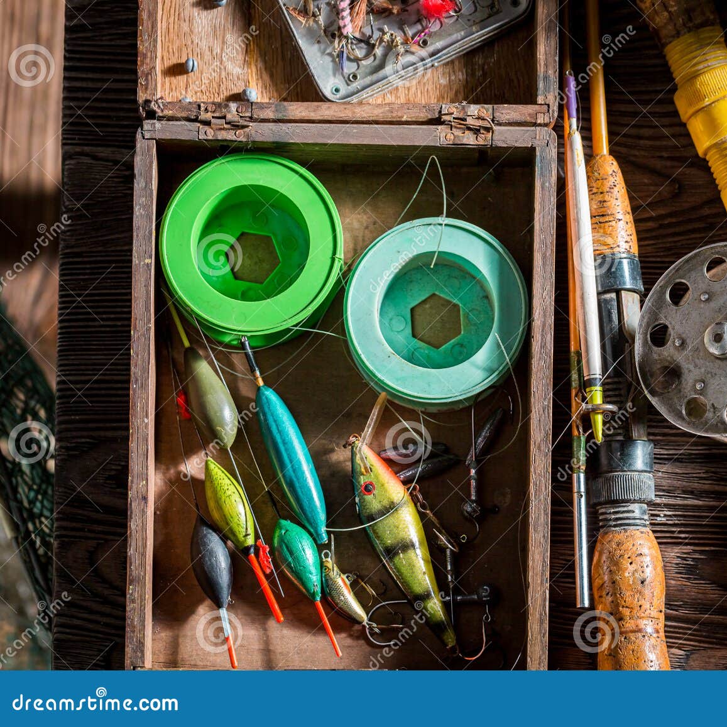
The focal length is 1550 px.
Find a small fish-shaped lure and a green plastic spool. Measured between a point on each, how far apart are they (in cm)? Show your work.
Small fish-shaped lure: pixel (397, 536), depth: about 66.0 cm
Green plastic spool: pixel (252, 249), depth: about 69.1 cm
Gap in the image plane: about 14.2 cm
Depth gap = 69.1 - 66.0 = 3.1 cm
Total distance = sqrt(gap in the image plane^2 + depth gap^2) = sqrt(14.2^2 + 3.1^2) = 14.5 cm
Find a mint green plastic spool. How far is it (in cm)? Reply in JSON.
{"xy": [435, 314], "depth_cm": 68.7}
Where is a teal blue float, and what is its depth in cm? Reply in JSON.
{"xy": [293, 462], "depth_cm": 65.8}
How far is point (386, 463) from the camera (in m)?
0.674
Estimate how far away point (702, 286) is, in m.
0.653
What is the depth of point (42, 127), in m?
0.839
